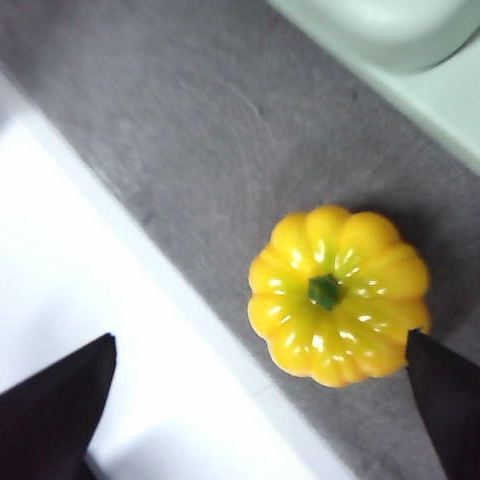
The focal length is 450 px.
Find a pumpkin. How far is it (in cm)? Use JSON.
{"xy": [338, 294], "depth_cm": 18.5}
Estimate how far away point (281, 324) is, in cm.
19.1
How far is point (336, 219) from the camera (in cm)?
19.3
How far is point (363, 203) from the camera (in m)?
0.235
